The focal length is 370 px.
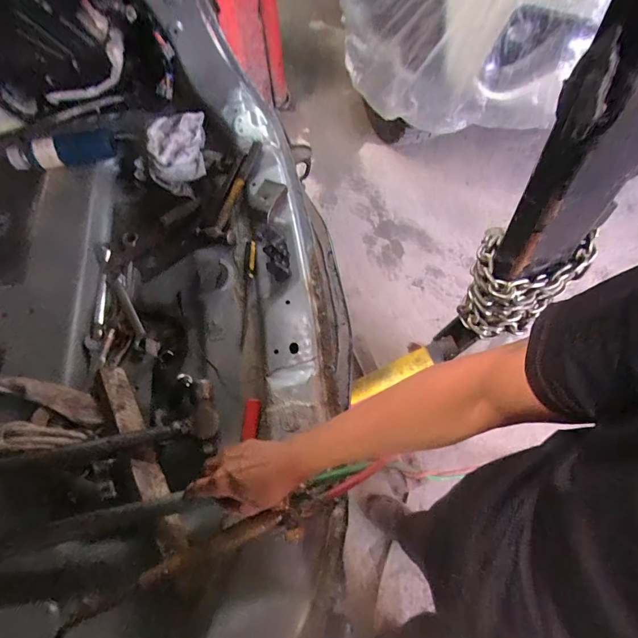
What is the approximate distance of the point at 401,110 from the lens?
1.537 meters

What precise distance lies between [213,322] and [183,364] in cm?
9.3

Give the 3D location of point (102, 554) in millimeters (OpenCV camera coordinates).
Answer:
(-318, 345, 537)

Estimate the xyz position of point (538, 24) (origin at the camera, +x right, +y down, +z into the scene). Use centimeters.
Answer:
(76.8, -103.0, 127.8)

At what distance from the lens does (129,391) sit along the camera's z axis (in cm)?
63.9

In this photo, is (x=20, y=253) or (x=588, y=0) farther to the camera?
(x=588, y=0)

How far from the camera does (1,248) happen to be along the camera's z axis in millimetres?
818

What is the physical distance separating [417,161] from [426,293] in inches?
32.39

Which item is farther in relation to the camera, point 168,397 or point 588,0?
point 588,0

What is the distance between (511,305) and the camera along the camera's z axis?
684 mm

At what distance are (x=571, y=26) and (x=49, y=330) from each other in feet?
5.680

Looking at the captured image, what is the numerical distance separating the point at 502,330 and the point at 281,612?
0.649 m

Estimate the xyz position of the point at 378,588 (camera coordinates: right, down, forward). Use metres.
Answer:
(0.181, 0.813, 1.102)

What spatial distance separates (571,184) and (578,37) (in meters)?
1.235

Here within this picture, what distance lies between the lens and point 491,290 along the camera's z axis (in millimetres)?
654

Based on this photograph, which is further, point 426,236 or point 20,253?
point 426,236

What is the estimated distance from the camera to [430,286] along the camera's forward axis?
1593 millimetres

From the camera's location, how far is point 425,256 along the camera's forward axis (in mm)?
1663

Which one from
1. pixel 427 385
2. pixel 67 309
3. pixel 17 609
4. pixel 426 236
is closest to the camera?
pixel 427 385

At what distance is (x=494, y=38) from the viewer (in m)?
1.359

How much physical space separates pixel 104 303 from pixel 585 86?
83.1 centimetres

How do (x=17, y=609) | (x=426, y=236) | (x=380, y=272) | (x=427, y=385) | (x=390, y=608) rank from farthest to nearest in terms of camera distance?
(x=426, y=236) → (x=380, y=272) → (x=390, y=608) → (x=17, y=609) → (x=427, y=385)

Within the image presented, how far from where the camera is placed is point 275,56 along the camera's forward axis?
1832 millimetres
